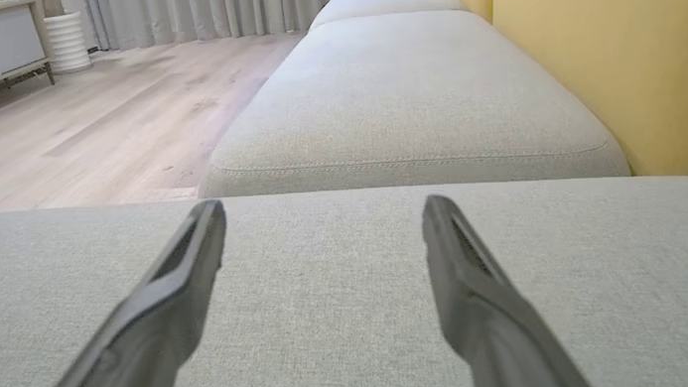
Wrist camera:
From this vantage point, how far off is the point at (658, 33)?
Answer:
~565 millimeters
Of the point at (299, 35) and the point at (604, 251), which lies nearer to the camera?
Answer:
The point at (604, 251)
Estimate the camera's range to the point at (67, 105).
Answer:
~2316 millimeters
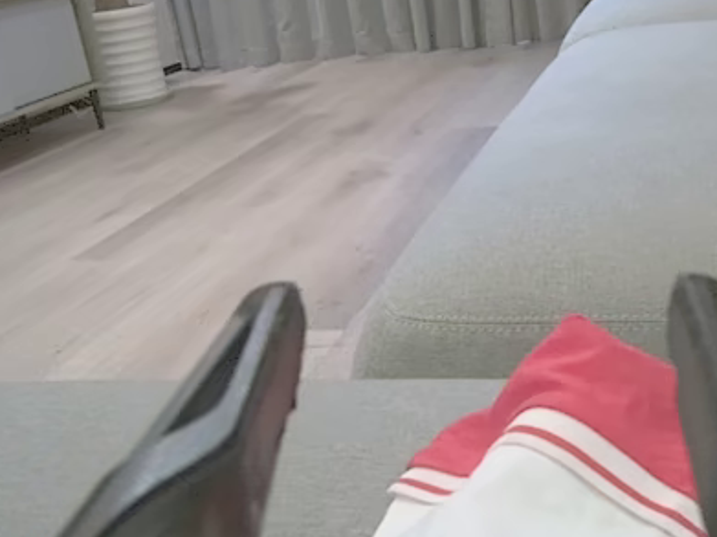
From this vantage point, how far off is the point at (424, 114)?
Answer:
~2638 millimeters
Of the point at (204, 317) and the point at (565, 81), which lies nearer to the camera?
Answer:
The point at (565, 81)
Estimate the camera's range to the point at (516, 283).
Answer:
~625 millimeters
